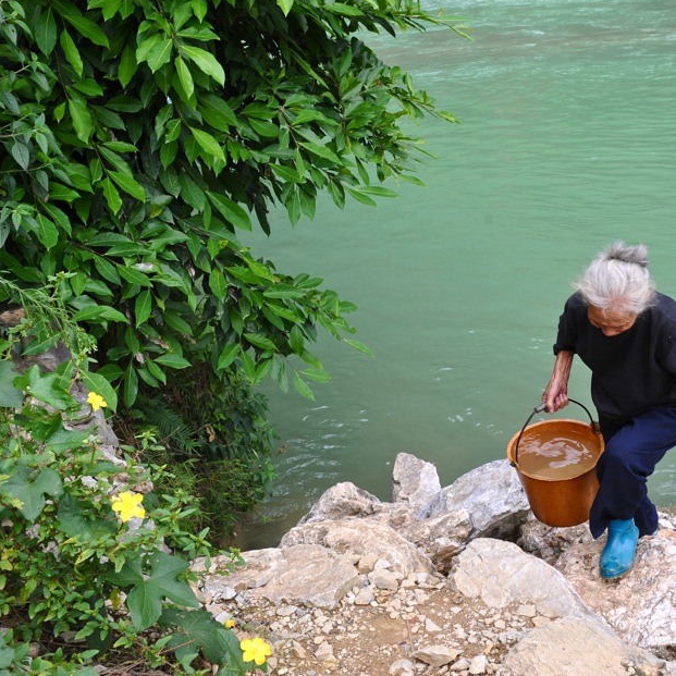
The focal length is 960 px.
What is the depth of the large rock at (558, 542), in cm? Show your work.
Opposite edges: (519, 527), (592, 541)
Actual size ≈ 32.9 cm
Size in pixels = √((592 - 519)² + (541 - 527)²) = 74 px
Depth = focal length · actual size / size in pixels = 960 · 32.9 / 74 = 426.8 cm
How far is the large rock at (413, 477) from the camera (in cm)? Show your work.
Opposite edges: (413, 455), (413, 510)
Actual size ≈ 31.5 cm
Size in pixels = 510 - 455 = 55 px
Depth = focal length · actual size / size in pixels = 960 · 31.5 / 55 = 549.8 cm
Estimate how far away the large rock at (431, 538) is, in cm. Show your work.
Opposite edges: (400, 526), (447, 572)
Actual size ≈ 28.1 cm
Size in pixels = √((447 - 400)² + (572 - 526)²) = 66 px
Depth = focal length · actual size / size in pixels = 960 · 28.1 / 66 = 408.7 cm
